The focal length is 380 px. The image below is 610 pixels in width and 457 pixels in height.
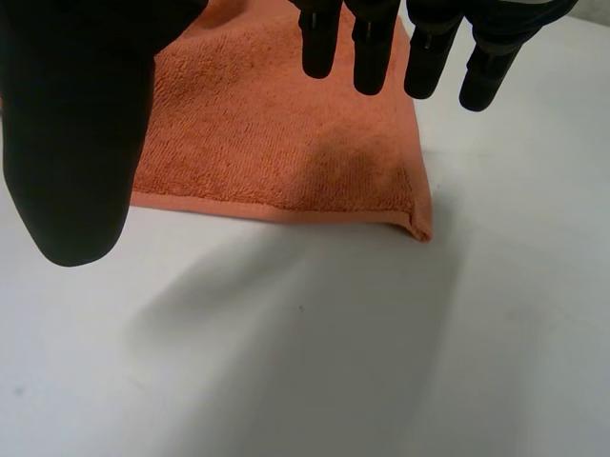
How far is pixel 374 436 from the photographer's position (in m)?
0.120

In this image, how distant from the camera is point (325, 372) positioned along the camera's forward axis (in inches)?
5.23

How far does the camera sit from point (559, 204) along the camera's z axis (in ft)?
0.712

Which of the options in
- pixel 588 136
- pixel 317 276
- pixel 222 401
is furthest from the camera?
pixel 588 136

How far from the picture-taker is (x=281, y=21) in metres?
0.290

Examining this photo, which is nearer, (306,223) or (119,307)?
(119,307)

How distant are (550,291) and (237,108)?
19.9 centimetres

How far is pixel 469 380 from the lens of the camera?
13.7cm

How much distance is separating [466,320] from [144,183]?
0.160 meters

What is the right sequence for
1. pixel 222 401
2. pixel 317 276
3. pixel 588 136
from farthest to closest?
pixel 588 136 > pixel 317 276 > pixel 222 401

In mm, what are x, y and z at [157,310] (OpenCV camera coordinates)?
(-55, 33, 143)

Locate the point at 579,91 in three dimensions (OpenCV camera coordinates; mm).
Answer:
(253, -122, 338)

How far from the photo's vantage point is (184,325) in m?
0.140

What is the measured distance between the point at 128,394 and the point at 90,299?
4.2cm

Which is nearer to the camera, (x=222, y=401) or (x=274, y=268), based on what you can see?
(x=222, y=401)

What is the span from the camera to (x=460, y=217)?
0.198 metres

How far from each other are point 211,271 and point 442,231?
11.5 centimetres

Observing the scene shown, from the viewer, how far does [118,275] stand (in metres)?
0.152

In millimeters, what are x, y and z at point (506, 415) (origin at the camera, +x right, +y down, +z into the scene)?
(71, 66, 129)

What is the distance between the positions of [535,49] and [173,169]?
0.420m

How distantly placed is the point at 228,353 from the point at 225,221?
6.5 centimetres

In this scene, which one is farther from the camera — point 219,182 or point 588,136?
point 588,136

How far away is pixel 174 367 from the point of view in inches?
5.08
